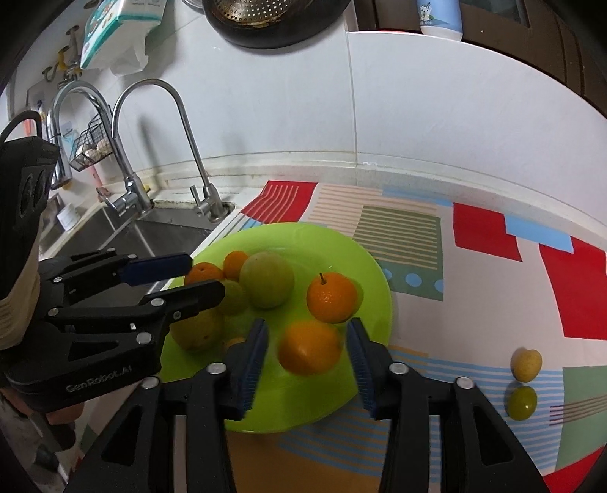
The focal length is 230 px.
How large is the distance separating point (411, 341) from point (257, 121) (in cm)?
37.2

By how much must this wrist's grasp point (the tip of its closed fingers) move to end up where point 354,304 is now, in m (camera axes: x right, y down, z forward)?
(0.036, -0.003, 0.047)

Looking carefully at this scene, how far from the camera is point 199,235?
0.359 meters

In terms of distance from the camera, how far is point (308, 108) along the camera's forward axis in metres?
0.286

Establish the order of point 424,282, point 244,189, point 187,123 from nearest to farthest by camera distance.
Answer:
point 424,282 → point 187,123 → point 244,189

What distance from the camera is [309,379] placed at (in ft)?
0.492

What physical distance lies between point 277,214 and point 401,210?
6.64 inches

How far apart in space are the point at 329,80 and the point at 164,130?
385 mm

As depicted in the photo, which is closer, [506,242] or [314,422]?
[314,422]

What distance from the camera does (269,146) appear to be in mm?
356

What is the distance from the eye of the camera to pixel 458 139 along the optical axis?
0.232 m

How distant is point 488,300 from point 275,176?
1.171ft

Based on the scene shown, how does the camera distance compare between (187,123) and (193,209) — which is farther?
(193,209)

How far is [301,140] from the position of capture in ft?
1.082

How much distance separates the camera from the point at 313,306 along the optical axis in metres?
0.176

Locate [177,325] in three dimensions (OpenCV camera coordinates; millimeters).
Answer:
(-98, 49, 153)

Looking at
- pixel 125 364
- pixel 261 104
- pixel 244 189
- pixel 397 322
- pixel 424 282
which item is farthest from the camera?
pixel 244 189

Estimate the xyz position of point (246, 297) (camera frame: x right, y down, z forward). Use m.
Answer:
(-0.051, 0.031, 0.192)

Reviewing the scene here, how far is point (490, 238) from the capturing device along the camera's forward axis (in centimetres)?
23.3

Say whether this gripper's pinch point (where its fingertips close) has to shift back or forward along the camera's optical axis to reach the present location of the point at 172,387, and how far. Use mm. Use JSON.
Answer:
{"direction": "back", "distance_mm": 65}

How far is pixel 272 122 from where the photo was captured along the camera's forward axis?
1.052ft

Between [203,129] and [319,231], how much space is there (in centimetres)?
33.1

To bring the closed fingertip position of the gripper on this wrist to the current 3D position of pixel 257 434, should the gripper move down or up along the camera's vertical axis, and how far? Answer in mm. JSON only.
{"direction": "down", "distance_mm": 87}

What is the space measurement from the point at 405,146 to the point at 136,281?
0.341 metres

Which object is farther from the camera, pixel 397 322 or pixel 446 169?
pixel 446 169

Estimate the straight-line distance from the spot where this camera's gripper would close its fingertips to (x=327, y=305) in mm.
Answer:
43

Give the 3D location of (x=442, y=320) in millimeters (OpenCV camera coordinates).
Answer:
(119, 53, 177)
